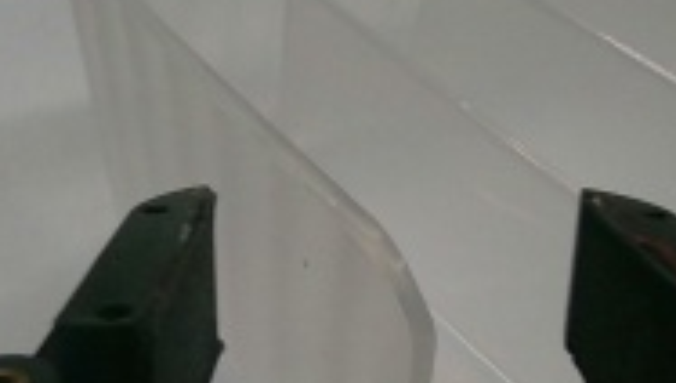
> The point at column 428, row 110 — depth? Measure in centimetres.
18.9
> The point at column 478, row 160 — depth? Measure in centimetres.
18.1
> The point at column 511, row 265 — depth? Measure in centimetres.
18.3
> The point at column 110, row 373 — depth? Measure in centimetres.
6.9
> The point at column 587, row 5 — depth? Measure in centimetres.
28.0
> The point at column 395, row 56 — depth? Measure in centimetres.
19.3
